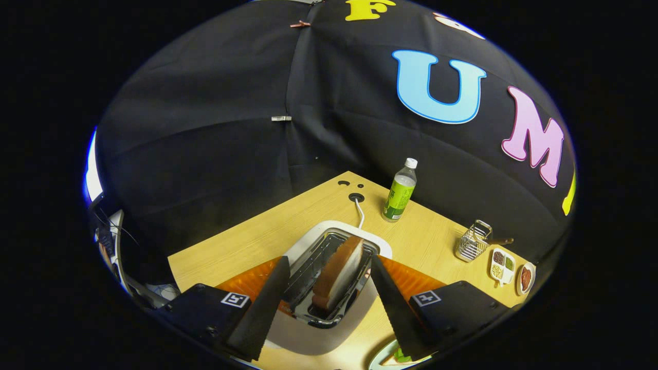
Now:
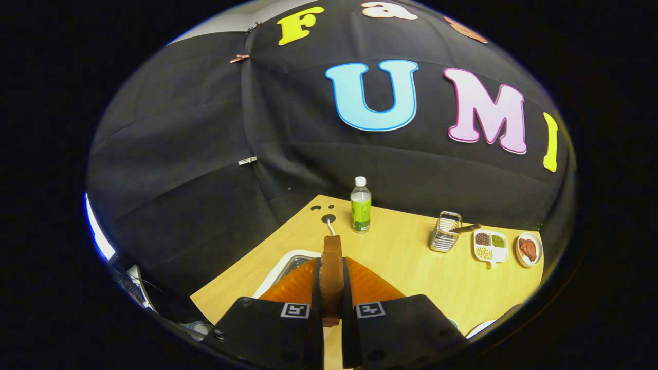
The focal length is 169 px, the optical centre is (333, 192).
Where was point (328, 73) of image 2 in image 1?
[395, 54]
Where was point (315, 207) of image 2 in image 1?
[343, 182]
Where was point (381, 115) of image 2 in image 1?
[442, 106]
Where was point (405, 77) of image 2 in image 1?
[473, 80]
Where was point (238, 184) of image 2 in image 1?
[263, 142]
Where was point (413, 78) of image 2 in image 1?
[480, 83]
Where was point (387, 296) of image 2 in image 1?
on the gripper
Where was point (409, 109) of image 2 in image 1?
[471, 109]
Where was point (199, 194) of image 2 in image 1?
[218, 142]
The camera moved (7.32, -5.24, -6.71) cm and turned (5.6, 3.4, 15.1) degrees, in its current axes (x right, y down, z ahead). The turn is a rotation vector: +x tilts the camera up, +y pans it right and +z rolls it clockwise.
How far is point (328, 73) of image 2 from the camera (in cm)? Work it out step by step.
Match in image 1: (395, 54)
Lens distortion: too large to triangulate
Estimated depth: about 49.2 cm
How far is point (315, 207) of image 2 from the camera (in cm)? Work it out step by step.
Match in image 1: (343, 182)
Lens distortion: small
Without the rotation = (343, 182) rotated by (-5.6, -3.4, -15.1) degrees = (332, 197)
Parallax in x = 332 - 315 = 17 px
Pixels from centre = 332 - 333 = -1 px
Depth = (focal length * move right - pixels from centre * move ahead) / parallax = (169 * 7.32 - (-1) * (-6.71)) / 17 = (1237.08 - 6.71) / 17 = 1230.37 / 17 = 72.4 cm
